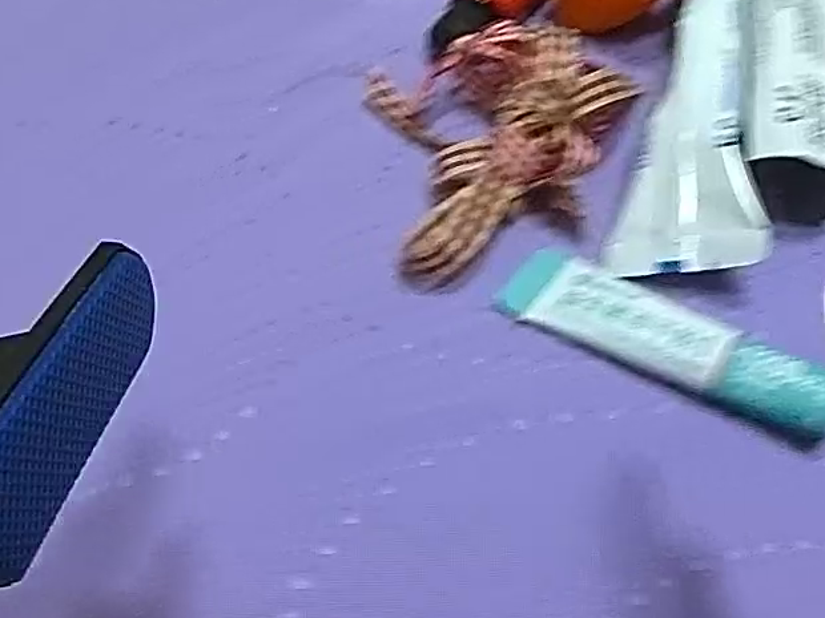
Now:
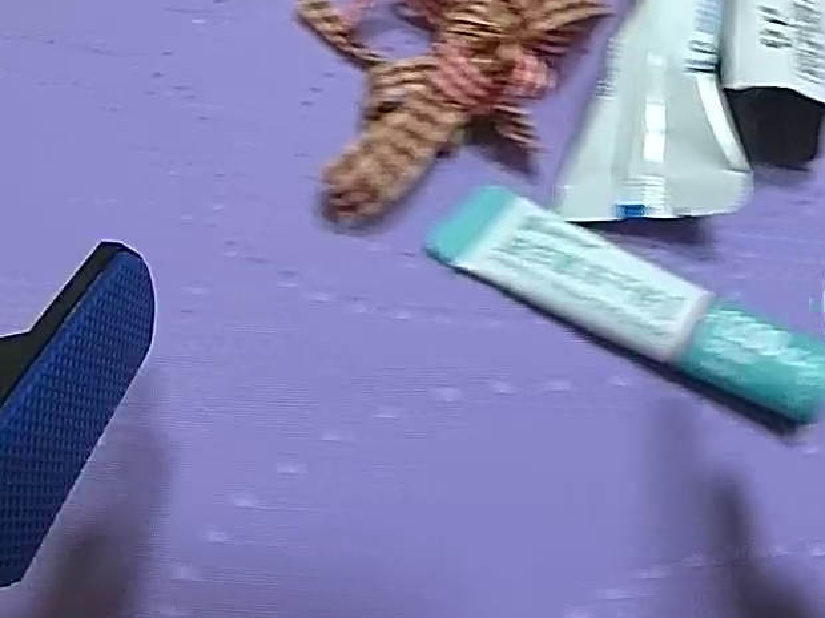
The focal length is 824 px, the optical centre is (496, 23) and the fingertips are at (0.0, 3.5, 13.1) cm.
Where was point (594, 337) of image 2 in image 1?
[641, 373]
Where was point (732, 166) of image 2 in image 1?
[756, 225]
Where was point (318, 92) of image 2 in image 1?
[390, 170]
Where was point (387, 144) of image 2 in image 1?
[457, 215]
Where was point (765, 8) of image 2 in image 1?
[780, 87]
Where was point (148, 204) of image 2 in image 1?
[229, 271]
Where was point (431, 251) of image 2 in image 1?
[499, 306]
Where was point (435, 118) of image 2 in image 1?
[497, 192]
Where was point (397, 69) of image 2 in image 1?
[460, 150]
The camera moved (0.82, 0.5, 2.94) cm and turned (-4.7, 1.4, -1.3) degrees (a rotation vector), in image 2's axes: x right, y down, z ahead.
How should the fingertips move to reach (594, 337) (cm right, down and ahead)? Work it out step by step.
Match in image 1: (641, 373)
Lens distortion: too large to triangulate
Estimated depth: about 15.9 cm
Right of the camera: about 2.0 cm
Down from the camera: about 6.4 cm
From the fingertips = (right, down, depth) - fingertips = (2.0, 6.4, 15.9) - (0.0, 3.5, 13.1) = (2.0, 2.9, 2.8) cm
Between the fingers? no
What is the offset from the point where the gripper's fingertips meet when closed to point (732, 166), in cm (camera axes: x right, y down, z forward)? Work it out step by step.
Match in image 1: (756, 225)
Lens distortion: too large to triangulate
Estimated depth: about 17.4 cm
Right of the camera: about 5.2 cm
Down from the camera: about 3.2 cm
From the fingertips = (right, down, depth) - fingertips = (5.2, 3.2, 17.4) - (0.0, 3.5, 13.1) = (5.2, -0.3, 4.3) cm
Between the fingers? no
